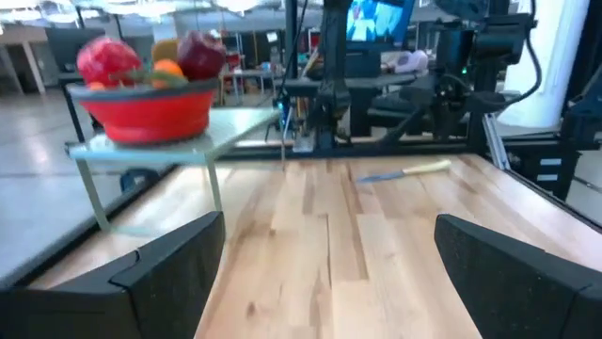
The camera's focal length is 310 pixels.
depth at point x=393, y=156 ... 75.5 cm
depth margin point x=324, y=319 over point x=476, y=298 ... 26.0 cm
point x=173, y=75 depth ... 42.0 cm
